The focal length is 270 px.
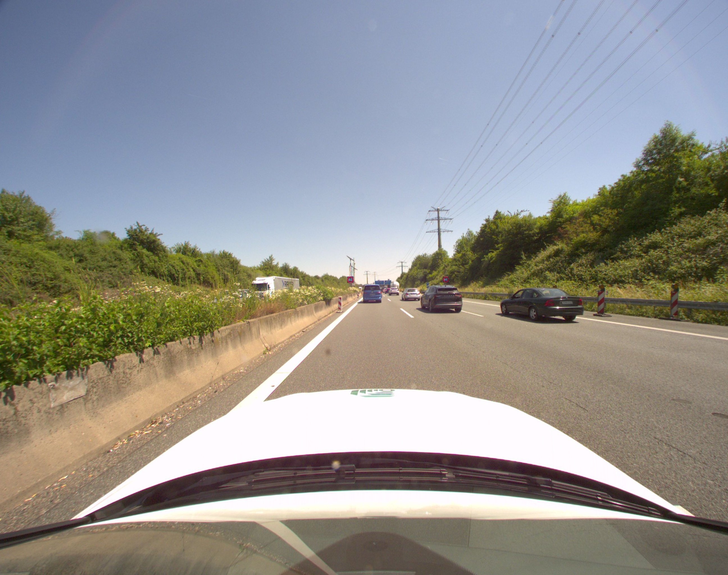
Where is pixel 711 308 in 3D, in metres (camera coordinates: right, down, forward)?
(12.94, 0.85, 10.28)

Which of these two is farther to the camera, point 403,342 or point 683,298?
point 683,298

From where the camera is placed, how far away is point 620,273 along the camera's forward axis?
1835cm

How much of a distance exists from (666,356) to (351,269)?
44.1m

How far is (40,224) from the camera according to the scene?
25801mm

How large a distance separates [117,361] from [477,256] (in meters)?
52.1

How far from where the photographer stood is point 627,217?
22516 millimetres

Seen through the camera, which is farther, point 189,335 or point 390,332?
point 390,332

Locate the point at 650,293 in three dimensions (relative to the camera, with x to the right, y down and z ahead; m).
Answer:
(13.79, 0.39, 13.36)

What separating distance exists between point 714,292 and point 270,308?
16470mm

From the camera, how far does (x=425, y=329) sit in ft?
32.2

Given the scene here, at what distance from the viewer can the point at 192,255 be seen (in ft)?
149

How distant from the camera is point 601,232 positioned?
86.1ft

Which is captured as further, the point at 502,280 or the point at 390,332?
the point at 502,280

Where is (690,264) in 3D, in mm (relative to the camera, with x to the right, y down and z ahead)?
(17110, -1148, 14502)

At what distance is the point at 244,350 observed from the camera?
5690 mm

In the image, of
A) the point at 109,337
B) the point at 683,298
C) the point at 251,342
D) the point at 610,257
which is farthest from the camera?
the point at 610,257

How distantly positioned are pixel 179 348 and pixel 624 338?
1042cm

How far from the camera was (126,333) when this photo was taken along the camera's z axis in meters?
3.26

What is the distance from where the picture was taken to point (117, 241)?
109 feet

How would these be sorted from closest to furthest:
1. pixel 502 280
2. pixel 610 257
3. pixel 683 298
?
pixel 683 298
pixel 610 257
pixel 502 280

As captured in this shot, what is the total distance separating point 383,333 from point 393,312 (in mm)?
7569

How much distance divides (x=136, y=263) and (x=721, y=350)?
43237mm
